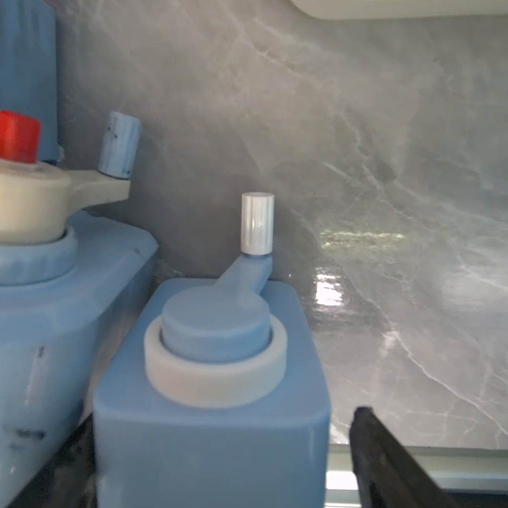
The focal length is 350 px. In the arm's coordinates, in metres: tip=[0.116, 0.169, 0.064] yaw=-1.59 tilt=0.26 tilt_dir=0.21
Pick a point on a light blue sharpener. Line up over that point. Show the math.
Light blue sharpener: at (208, 355)
Going straight down, the gripper lands at: (234, 428)
Offset right in the picture: about -0.005 m
Offset up in the picture: about 0.029 m
Picture right, in the arm's axes = (cos(yaw), sin(yaw)) = (cos(-1.59), sin(-1.59)) = (-0.019, -1.000)
Picture up, in the arm's axes = (-sin(yaw), cos(yaw)) = (1.000, -0.019)
Move = offset right * picture right + offset up * picture up = -0.005 * (-0.019, -1.000) + 0.029 * (1.000, -0.019) = (0.029, 0.004) m
Goal = tip + move = (0.116, 0.169) + (0.029, 0.004) = (0.145, 0.173) m
Distance to move = sqrt(0.029^2 + 0.004^2) = 0.029 m
Lined up before the move (within 0.02 m)? 0.029 >= 0.02, so no
